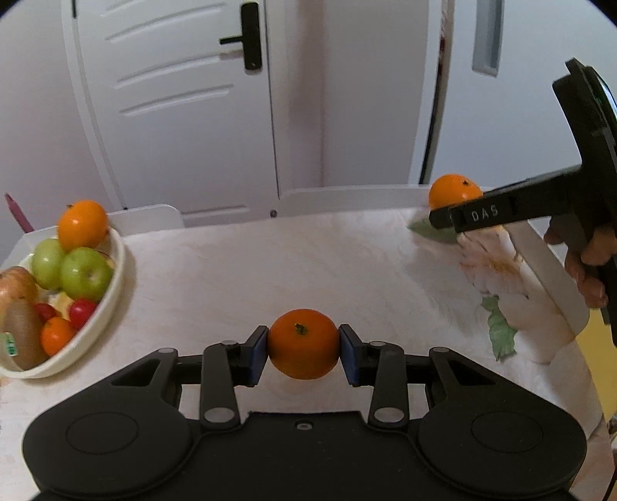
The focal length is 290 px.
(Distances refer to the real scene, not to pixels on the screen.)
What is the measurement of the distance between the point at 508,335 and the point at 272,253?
0.736 ft

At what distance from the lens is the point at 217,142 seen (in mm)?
1028

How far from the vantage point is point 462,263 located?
0.825ft

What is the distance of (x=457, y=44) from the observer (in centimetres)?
22.2

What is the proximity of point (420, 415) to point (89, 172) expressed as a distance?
1.352 meters

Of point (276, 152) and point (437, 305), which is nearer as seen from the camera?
point (437, 305)

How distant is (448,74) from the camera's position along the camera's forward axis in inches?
9.96

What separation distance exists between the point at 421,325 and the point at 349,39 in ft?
2.019

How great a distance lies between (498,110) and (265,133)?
2.977 ft

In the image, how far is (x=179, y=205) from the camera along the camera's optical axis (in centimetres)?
121.4

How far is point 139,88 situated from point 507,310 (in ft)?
4.059

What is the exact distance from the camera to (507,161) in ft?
1.110

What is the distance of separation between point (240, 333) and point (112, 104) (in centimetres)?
117.2

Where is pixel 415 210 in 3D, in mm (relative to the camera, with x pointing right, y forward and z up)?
(124, 301, 63)

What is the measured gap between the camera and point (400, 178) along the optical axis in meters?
0.387

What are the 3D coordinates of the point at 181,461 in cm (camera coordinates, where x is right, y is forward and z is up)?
(-2.4, 4.4, -3.8)

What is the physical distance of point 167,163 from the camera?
1060 millimetres

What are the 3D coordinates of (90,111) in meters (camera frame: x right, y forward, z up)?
(-0.875, 0.804, 0.639)

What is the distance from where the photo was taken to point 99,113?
0.825 metres

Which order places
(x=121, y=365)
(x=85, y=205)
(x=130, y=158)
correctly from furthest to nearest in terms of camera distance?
(x=130, y=158) → (x=85, y=205) → (x=121, y=365)

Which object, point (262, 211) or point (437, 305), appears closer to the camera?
point (437, 305)

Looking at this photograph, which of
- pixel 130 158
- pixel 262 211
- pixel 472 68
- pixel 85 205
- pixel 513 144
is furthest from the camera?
pixel 262 211

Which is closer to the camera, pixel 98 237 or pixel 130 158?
pixel 98 237
